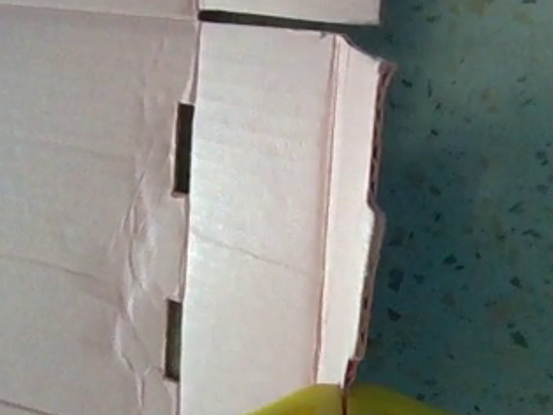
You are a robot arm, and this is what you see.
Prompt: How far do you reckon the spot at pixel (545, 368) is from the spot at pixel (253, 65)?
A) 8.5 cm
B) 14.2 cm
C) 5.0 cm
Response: A) 8.5 cm

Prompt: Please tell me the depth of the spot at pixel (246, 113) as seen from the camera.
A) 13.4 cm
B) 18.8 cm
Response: A) 13.4 cm

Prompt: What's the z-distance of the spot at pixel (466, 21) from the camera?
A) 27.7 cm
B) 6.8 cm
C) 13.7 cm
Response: C) 13.7 cm

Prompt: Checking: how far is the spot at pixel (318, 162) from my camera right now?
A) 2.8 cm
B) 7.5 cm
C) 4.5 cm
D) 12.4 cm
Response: D) 12.4 cm

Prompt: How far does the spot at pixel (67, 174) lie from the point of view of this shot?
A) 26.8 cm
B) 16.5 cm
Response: B) 16.5 cm

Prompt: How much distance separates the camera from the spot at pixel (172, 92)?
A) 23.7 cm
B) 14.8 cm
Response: B) 14.8 cm

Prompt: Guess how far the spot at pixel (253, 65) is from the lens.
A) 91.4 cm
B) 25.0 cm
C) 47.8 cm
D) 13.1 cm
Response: D) 13.1 cm

